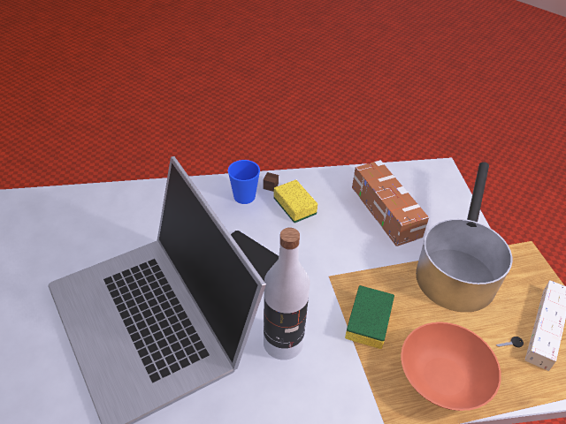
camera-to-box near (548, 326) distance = 107.0 cm.
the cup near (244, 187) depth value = 127.8 cm.
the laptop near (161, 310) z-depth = 109.3 cm.
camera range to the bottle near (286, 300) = 91.0 cm.
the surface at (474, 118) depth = 267.9 cm.
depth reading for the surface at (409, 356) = 102.7 cm.
